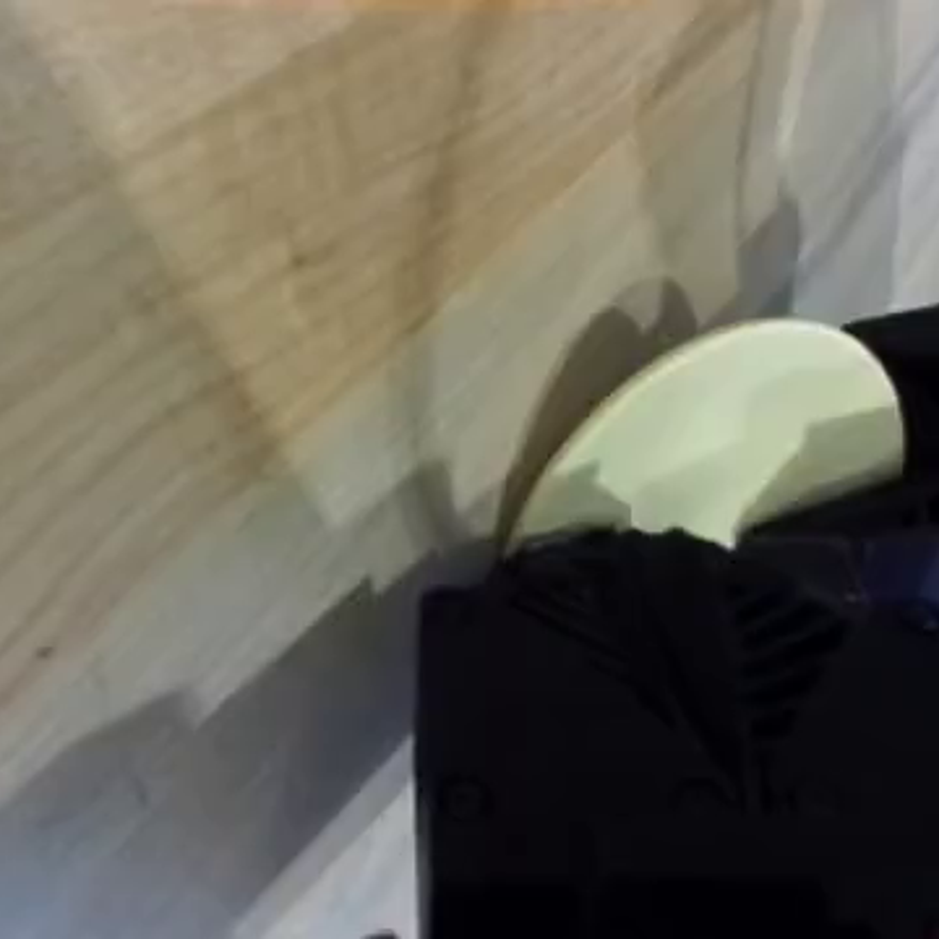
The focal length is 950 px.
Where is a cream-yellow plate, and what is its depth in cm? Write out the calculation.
Location: (747, 431)
Opposite edges: (515, 525), (883, 370)
Size in pixels = sqrt((883 - 515)^2 + (525 - 370)^2) = 399 px
Actual size ≈ 8.3 cm
Depth = focal length * actual size / size in pixels = 950 * 8.3 / 399 = 19.8 cm
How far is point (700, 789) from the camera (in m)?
0.124
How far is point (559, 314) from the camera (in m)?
0.185
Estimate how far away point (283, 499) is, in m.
0.134
